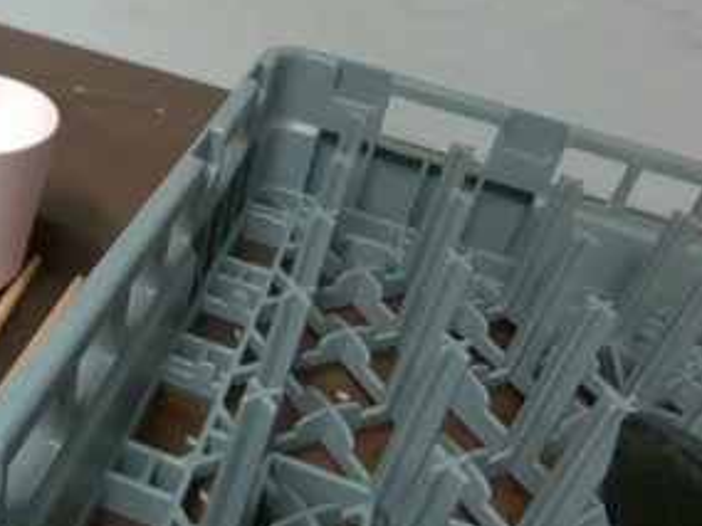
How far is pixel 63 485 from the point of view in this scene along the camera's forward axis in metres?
0.226

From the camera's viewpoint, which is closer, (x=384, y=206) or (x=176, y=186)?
(x=176, y=186)

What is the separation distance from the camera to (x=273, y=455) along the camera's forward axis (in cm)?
30.5

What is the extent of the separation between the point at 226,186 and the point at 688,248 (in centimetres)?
24.7

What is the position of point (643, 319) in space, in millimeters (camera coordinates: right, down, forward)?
(144, 27, 442)

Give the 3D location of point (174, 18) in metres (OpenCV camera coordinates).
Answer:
(-0.134, -0.188, 0.591)

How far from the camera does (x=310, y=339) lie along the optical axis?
15.06 inches

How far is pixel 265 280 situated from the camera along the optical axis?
0.400 meters

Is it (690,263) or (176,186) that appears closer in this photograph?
(176,186)

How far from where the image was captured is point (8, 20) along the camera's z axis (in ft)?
1.977

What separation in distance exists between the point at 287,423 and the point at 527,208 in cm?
20.3

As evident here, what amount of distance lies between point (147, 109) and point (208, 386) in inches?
11.20

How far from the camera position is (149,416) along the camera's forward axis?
12.38 inches

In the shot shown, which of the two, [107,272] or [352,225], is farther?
[352,225]

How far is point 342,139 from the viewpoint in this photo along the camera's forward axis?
0.451 meters

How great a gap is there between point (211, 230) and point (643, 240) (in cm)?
23.3

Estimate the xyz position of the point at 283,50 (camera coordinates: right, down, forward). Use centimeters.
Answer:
(-3.7, -11.5, 42.9)

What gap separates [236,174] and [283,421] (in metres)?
0.129

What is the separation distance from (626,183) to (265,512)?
0.892 feet

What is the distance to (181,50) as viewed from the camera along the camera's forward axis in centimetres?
60.3

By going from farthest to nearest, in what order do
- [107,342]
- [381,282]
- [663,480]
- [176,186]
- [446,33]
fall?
[446,33] > [381,282] > [176,186] > [107,342] > [663,480]

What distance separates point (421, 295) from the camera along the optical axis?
15.49 inches

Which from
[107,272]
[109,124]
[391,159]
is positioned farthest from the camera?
[109,124]
